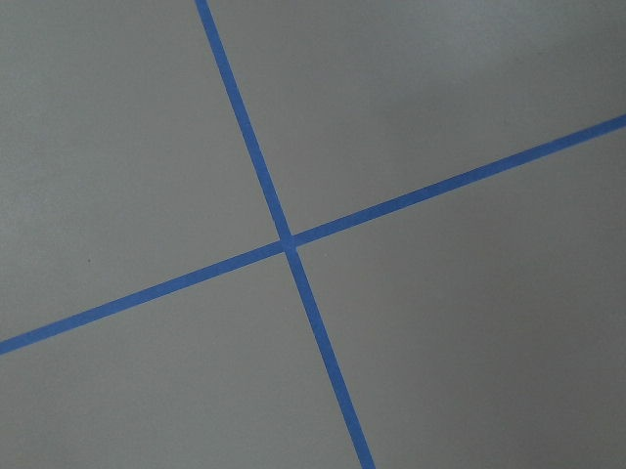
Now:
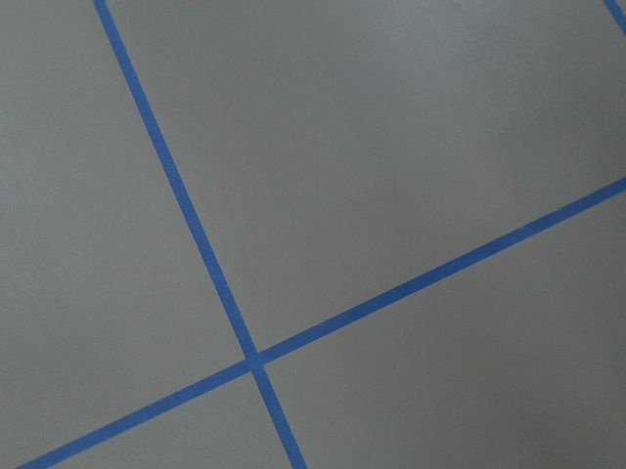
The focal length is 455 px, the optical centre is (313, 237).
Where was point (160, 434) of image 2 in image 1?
[196, 300]
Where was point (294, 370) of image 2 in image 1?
[324, 254]
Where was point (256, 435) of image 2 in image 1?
[285, 309]
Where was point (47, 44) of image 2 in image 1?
out of view
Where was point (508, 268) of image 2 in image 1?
[533, 178]
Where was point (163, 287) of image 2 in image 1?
[208, 169]
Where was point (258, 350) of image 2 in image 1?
[292, 233]
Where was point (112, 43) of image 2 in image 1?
out of view
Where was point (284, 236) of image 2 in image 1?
[324, 132]
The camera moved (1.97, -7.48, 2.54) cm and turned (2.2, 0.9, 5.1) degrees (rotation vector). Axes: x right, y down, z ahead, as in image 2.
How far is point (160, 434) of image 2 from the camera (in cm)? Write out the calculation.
Same point in image 1: (196, 300)
Lens distortion: small
With the camera's turn undone = (196, 300) rotated by (-2.2, -0.9, -5.1) degrees = (194, 329)
Parallax in y = 329 - 434 = -105 px
Pixels from centre = 329 - 237 = 92 px
Depth = (focal length * move down - pixels from centre * move ahead) / parallax = (455 * (-7.48) - 92 * 2.54) / (-105) = (-3403.4 - 233.68) / (-105) = -3637.08 / (-105) = 34.6 cm
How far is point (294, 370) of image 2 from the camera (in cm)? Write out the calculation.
Same point in image 1: (324, 254)
Lens distortion: small
With the camera's turn undone = (324, 254) rotated by (-2.2, -0.9, -5.1) degrees = (319, 271)
Parallax in y = 271 - 370 = -99 px
Pixels from centre = 271 - 237 = 34 px
Depth = (focal length * move down - pixels from centre * move ahead) / parallax = (455 * (-7.48) - 34 * 2.54) / (-99) = (-3403.4 - 86.36) / (-99) = -3489.76 / (-99) = 35.3 cm
